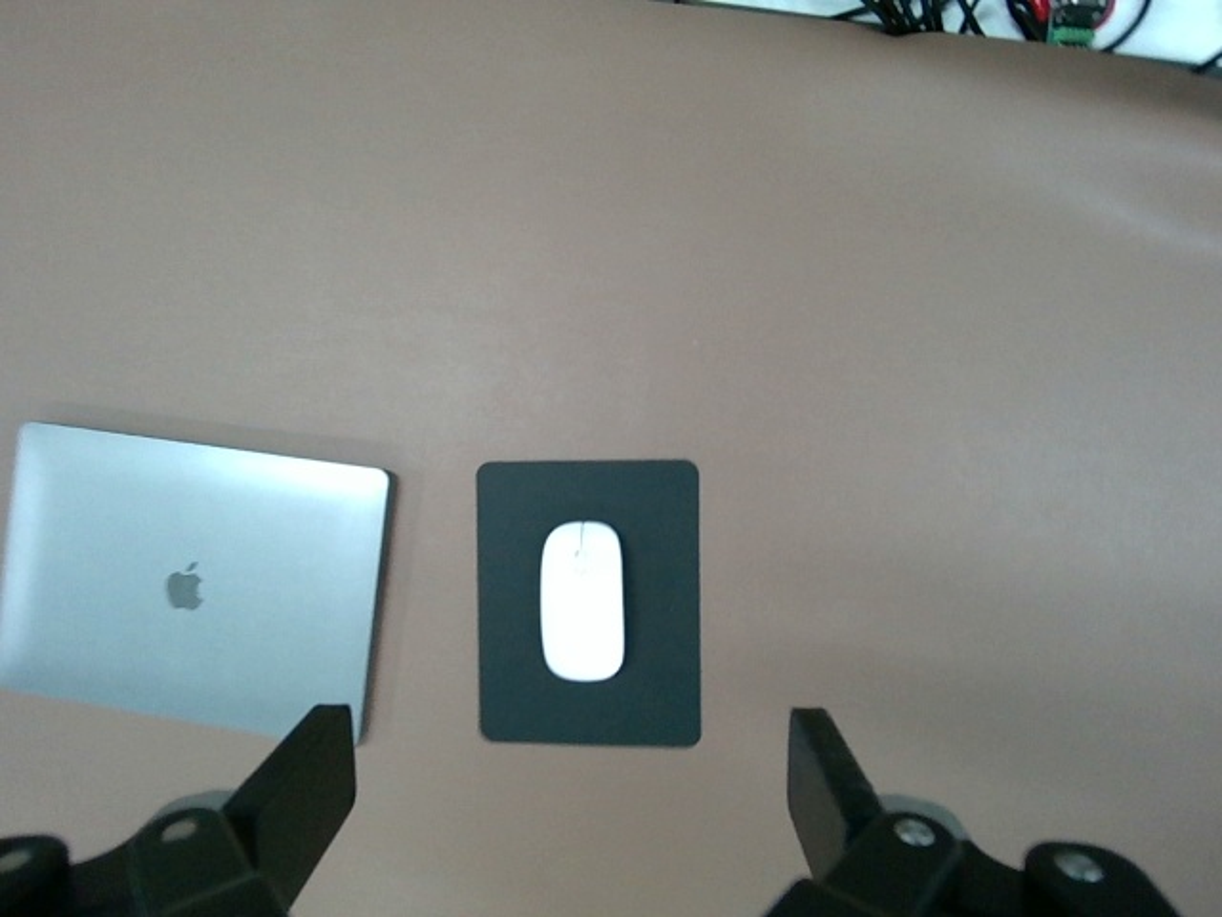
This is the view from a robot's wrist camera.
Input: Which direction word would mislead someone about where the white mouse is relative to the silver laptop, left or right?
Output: left
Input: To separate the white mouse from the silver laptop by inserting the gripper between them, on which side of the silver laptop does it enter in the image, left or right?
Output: right
